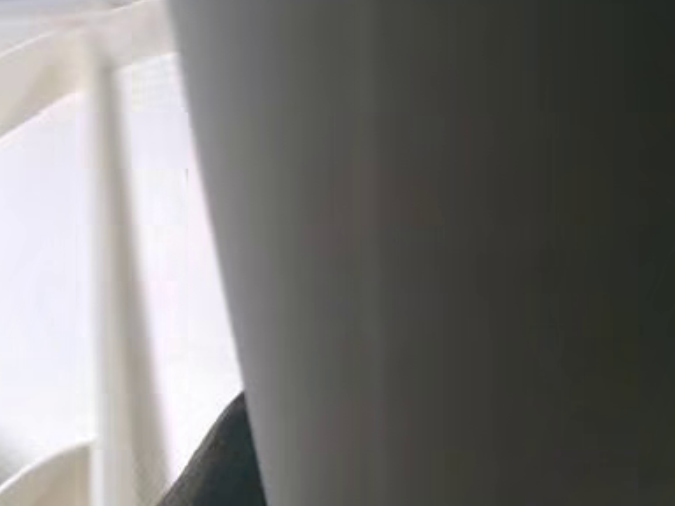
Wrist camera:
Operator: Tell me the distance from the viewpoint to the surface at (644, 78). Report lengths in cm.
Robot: Roughly 4.3 centimetres from the viewpoint.
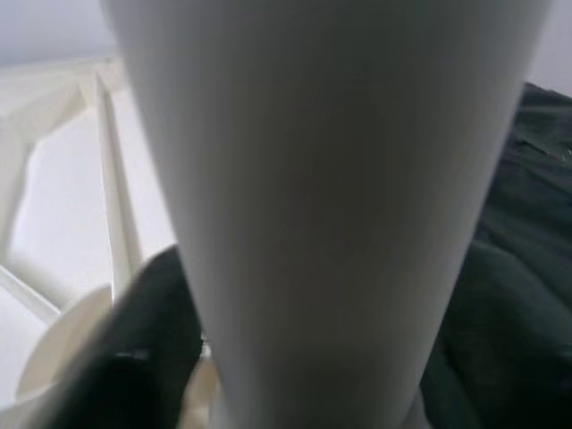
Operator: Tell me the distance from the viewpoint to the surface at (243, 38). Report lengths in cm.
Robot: Roughly 4.4 centimetres from the viewpoint.
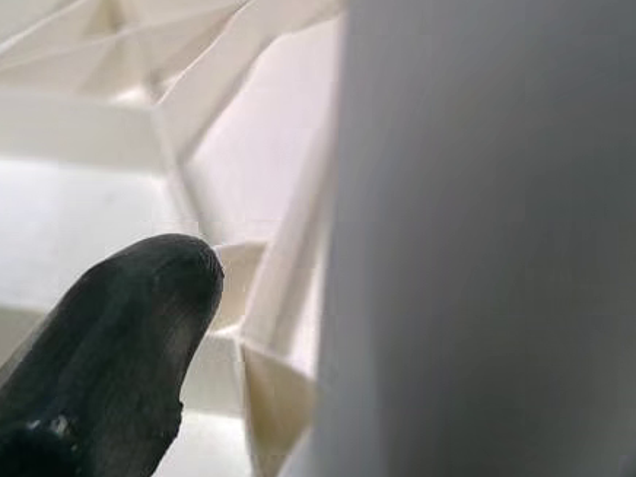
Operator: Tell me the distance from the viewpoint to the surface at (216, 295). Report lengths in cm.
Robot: Roughly 9.0 centimetres from the viewpoint.
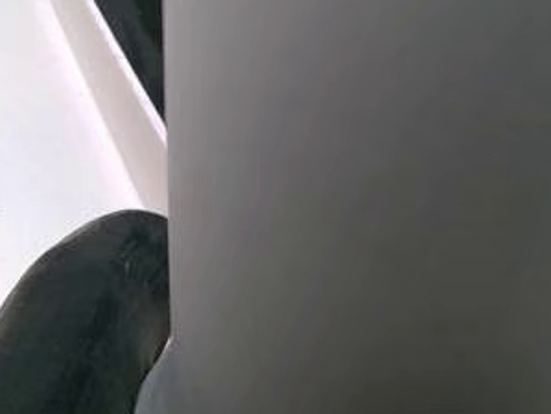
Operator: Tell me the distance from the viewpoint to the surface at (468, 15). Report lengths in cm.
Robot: Roughly 4.7 centimetres from the viewpoint.
